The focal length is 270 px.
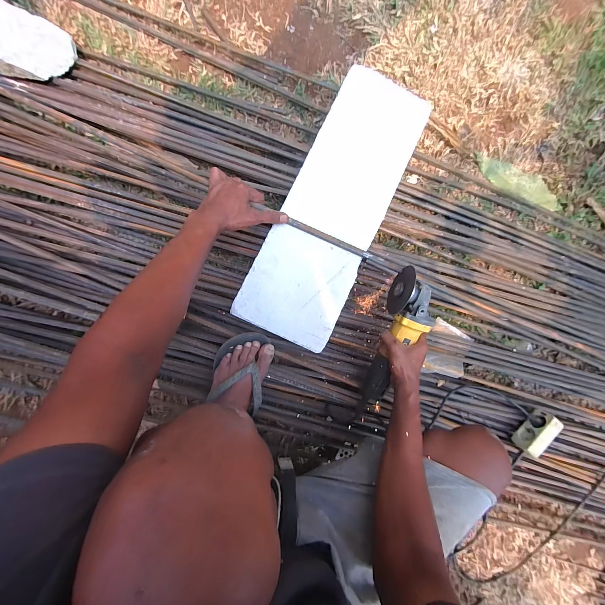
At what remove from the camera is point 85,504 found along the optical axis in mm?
166

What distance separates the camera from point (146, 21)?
2.196 ft

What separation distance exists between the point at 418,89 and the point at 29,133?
0.940 meters

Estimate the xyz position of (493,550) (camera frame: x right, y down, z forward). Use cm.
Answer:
(57.6, 74.9, 81.6)

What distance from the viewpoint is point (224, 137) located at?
680 millimetres

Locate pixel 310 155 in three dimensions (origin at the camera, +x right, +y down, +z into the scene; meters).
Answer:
(0.017, -0.308, 0.569)

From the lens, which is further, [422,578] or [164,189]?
[164,189]

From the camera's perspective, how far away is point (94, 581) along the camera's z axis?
12.9 cm

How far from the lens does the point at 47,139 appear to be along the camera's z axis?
561 mm

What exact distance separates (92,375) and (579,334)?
1.128 metres

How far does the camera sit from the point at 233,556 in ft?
0.454

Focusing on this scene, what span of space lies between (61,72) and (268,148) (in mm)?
464

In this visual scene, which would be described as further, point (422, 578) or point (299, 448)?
point (299, 448)

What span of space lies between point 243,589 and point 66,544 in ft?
0.332

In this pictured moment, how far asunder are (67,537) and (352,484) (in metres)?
0.433

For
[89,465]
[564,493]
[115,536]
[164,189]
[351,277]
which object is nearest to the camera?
[115,536]

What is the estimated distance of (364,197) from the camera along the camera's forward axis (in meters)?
0.587

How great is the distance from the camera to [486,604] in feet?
2.698

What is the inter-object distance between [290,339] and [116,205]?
484 millimetres

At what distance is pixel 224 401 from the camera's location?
542 millimetres

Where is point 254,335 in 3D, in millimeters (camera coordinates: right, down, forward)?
(-104, 72, 588)

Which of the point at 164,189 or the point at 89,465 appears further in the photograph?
the point at 164,189

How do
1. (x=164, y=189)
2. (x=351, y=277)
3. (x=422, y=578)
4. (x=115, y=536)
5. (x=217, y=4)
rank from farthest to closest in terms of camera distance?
1. (x=217, y=4)
2. (x=164, y=189)
3. (x=351, y=277)
4. (x=422, y=578)
5. (x=115, y=536)
